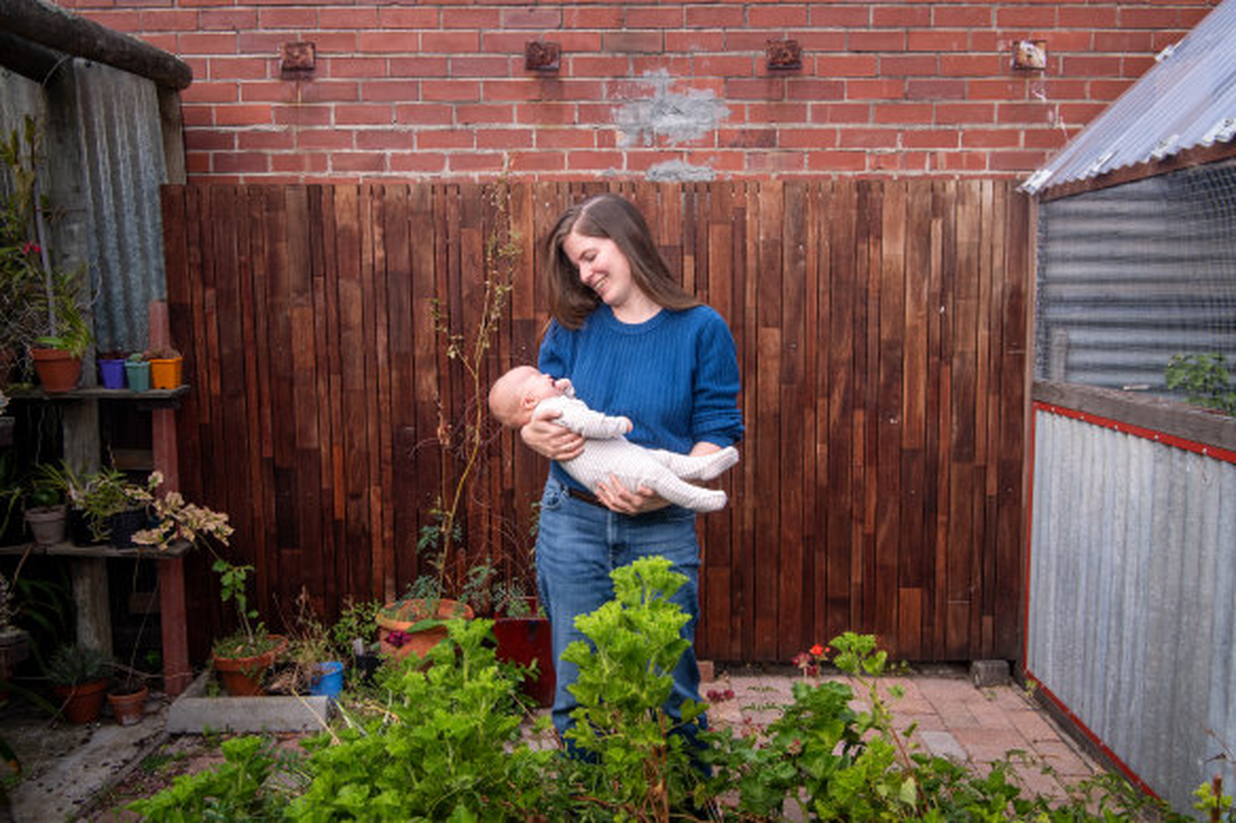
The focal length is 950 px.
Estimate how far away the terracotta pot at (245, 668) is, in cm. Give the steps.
Endpoints: (213, 652), (283, 652)
Physical size ≈ 28.9 cm
Size in the image = 283 - 213 = 70 px
Depth = focal length · physical size / size in the image = 950 · 28.9 / 70 = 392.2 cm
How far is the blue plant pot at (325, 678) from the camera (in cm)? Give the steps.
Endpoints: (330, 661), (330, 699)
Physical size ≈ 15.8 cm
Size in the image = 699 - 661 = 38 px
Depth = focal length · physical size / size in the image = 950 · 15.8 / 38 = 395.0 cm
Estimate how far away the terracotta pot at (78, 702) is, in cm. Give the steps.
Endpoints: (55, 689), (107, 689)
Physical size ≈ 20.5 cm
Size in the image = 107 - 55 = 52 px
Depth = focal length · physical size / size in the image = 950 · 20.5 / 52 = 374.5 cm
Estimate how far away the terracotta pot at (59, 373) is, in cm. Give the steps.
Endpoints: (32, 364), (82, 364)
Physical size ≈ 19.2 cm
Size in the image = 82 - 32 = 50 px
Depth = focal length · physical size / size in the image = 950 · 19.2 / 50 = 364.8 cm
